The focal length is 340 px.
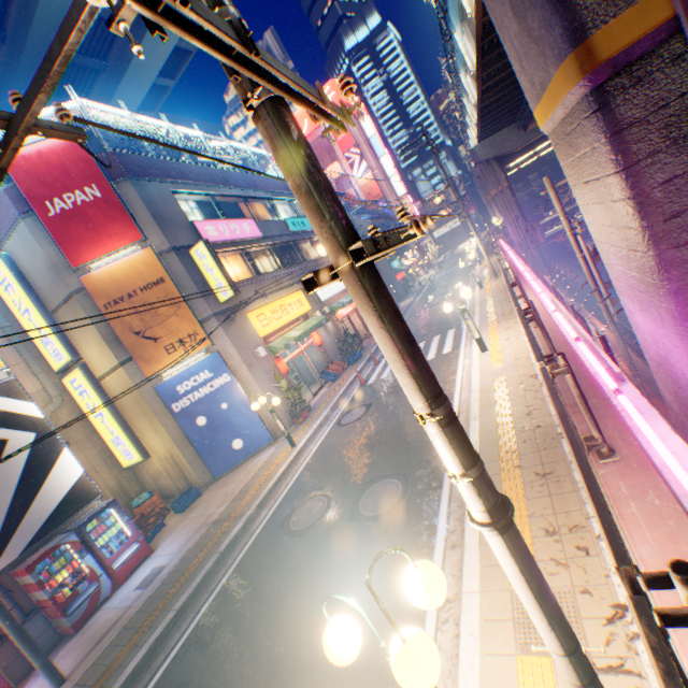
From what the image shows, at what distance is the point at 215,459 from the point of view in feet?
44.4

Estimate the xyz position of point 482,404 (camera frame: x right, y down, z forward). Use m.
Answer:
(3.33, 1.46, 8.29)

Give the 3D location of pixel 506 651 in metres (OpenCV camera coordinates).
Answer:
(1.67, 3.17, 3.54)

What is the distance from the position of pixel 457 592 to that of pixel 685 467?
3.18 metres

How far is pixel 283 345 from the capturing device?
51.3 ft

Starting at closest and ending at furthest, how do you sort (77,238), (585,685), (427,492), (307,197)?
(307,197)
(585,685)
(427,492)
(77,238)

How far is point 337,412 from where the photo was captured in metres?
14.3

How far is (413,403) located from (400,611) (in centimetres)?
439

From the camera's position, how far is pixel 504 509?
6.88 ft

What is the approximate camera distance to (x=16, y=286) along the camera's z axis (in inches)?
508

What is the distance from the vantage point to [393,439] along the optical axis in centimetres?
952

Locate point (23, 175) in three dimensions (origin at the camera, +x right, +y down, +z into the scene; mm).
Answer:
(-11084, -5811, 11883)

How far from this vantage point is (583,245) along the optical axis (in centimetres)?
1101

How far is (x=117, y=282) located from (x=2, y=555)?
8588 millimetres

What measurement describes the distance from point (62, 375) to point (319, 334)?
479 inches

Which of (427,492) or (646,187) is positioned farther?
(427,492)

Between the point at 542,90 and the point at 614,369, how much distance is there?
4.76m

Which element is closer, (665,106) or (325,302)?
(665,106)

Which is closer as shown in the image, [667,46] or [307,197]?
[307,197]

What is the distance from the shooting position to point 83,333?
12969mm

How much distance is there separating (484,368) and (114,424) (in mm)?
13982

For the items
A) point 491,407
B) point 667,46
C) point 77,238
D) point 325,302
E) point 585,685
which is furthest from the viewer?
point 325,302

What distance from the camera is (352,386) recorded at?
1666 centimetres
